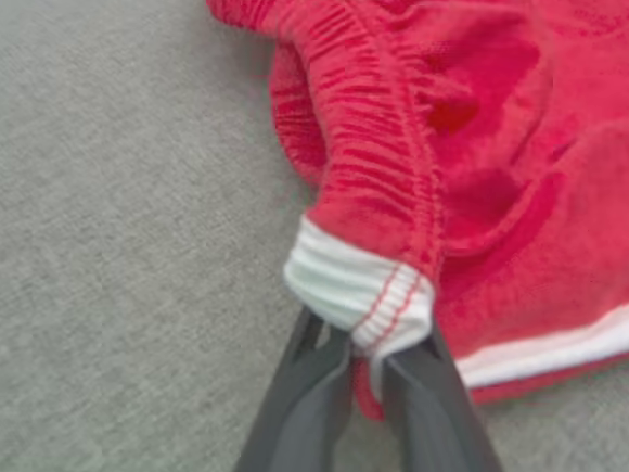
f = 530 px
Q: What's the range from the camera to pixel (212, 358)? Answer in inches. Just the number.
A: 4.7
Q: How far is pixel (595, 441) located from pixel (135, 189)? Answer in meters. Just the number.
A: 0.132
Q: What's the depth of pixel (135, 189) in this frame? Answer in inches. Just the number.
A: 6.1
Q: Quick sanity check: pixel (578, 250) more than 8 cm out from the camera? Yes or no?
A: Yes
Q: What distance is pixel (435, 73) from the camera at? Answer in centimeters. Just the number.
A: 11.1
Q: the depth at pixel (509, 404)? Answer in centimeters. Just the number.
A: 11.2
